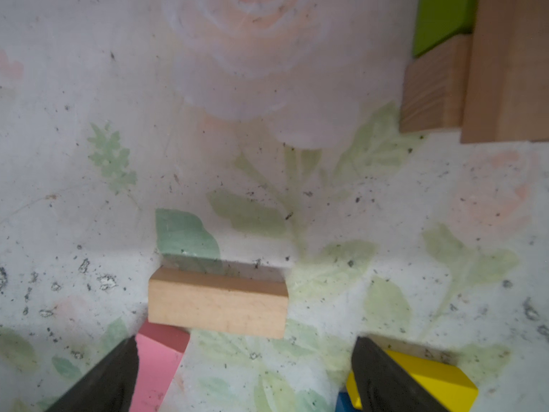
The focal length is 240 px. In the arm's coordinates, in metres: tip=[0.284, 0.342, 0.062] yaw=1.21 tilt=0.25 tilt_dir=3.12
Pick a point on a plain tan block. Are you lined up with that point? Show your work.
Plain tan block: pixel (217, 303)
Where the gripper would land: (248, 299)
Offset right in the image ≈ -0.016 m
Offset up in the image ≈ -0.002 m
Image right, in the arm's axes = (cos(yaw), sin(yaw)) = (cos(1.21), sin(1.21)) = (0.353, 0.936)
Image up, in the arm's axes = (-sin(yaw), cos(yaw)) = (-0.936, 0.353)
Move = offset right × image right + offset up × image up = -0.016 × (0.353, 0.936) + (-0.002) × (-0.936, 0.353) = (-0.004, -0.016) m
Goal = tip + move = (0.284, 0.342) + (-0.004, -0.016) = (0.280, 0.326) m
Distance to move = √((-0.004)² + (-0.016)²) = 0.016 m
Lined up (within 0.02 m)? 0.016 < 0.02, so yes
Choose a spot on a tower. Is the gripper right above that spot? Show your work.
Tower: pixel (521, 61)
Where the gripper would land: (248, 299)
Offset right in the image ≈ 0.085 m
Offset up in the image ≈ 0.096 m
Image right, in the arm's axes = (cos(yaw), sin(yaw)) = (cos(1.21), sin(1.21)) = (0.353, 0.936)
Image up, in the arm's axes = (-sin(yaw), cos(yaw)) = (-0.936, 0.353)
Move = offset right × image right + offset up × image up = 0.085 × (0.353, 0.936) + 0.096 × (-0.936, 0.353) = (-0.060, 0.113) m
Goal = tip + move = (0.284, 0.342) + (-0.060, 0.113) = (0.224, 0.455) m
Distance to move = √((-0.060)² + 0.113²) = 0.128 m
Lined up (within 0.02 m)? 0.128 ≥ 0.02, so no
